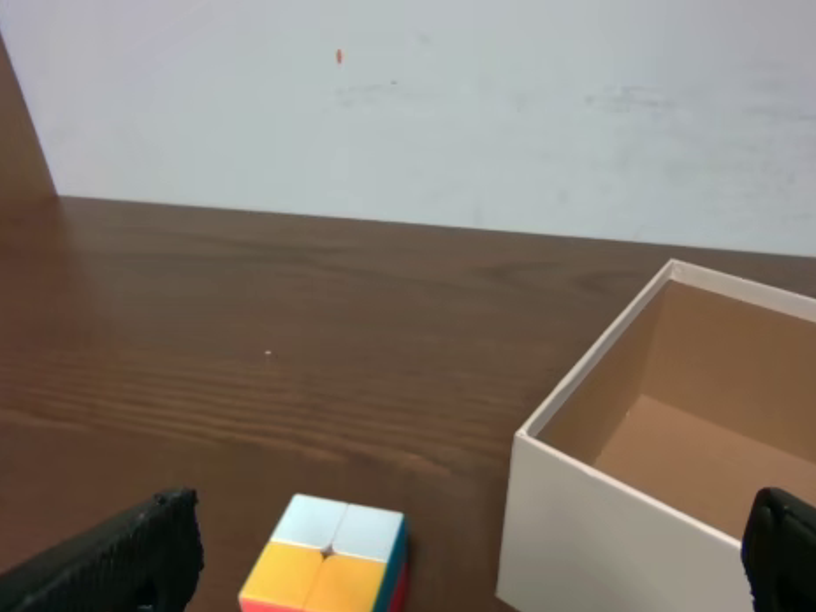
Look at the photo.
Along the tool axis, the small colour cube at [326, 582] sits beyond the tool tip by 7 cm.
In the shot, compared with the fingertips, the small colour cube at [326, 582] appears lower.
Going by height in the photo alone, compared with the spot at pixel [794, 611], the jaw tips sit higher.
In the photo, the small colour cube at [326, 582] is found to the left of the gripper.
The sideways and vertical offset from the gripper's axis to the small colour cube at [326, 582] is 5 cm to the left and 11 cm down.
